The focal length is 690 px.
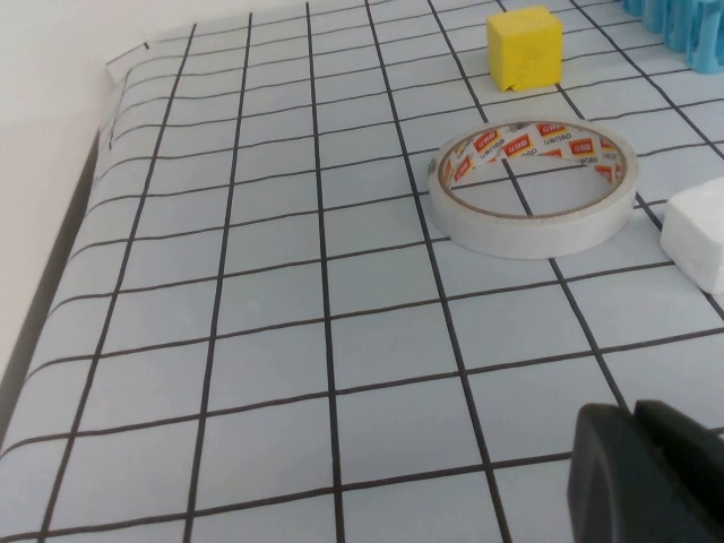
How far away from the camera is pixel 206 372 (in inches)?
10.96

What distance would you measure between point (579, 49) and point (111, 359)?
1.153 ft

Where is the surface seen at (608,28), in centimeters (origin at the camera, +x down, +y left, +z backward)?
(-17.2, -16.8, -47.7)

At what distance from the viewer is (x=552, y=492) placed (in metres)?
0.217

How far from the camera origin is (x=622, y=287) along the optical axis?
0.280 meters

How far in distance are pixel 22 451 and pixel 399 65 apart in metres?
0.347

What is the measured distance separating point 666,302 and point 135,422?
0.211 metres

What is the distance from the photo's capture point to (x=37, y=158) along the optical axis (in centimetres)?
60.7

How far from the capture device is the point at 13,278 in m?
0.469

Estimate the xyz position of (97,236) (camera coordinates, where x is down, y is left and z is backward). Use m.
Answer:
(-0.022, 0.142, -0.370)

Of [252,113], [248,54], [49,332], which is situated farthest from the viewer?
[248,54]

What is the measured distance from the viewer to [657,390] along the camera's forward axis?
240mm

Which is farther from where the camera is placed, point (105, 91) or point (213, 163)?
point (105, 91)

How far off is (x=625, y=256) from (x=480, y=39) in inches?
10.30

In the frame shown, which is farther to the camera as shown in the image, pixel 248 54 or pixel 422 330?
pixel 248 54

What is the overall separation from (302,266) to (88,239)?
0.128 metres

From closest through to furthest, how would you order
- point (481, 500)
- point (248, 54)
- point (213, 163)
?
1. point (481, 500)
2. point (213, 163)
3. point (248, 54)

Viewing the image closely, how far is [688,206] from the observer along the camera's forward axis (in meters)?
0.269

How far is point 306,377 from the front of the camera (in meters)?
0.269

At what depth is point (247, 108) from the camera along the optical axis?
0.468 meters

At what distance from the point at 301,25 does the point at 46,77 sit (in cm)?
25.3

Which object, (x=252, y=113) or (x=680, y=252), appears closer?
(x=680, y=252)

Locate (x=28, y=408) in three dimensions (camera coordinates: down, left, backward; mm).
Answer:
(52, 134, -278)
